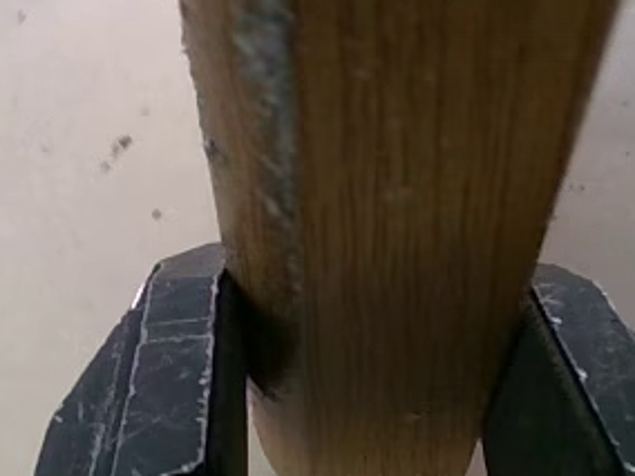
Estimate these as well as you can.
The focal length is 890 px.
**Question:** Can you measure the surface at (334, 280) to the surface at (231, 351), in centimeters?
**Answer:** 1.2 centimeters

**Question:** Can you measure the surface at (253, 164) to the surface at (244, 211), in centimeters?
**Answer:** 0.6 centimeters

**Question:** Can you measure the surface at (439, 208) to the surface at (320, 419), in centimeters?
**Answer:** 3.5 centimeters

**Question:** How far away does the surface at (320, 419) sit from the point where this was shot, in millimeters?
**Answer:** 92 millimeters

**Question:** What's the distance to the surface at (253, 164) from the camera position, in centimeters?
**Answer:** 6.5 centimeters

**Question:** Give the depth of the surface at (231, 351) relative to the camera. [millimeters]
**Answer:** 77 millimeters

